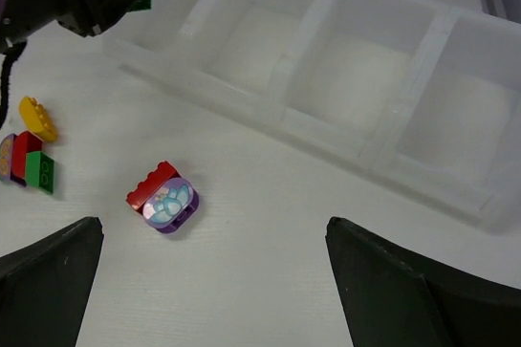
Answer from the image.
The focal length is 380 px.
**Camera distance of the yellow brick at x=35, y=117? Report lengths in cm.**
Maybe 47.2 cm.

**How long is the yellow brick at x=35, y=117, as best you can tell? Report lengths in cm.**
Best guess, 6.6 cm.

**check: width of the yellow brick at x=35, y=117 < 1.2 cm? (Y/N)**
N.

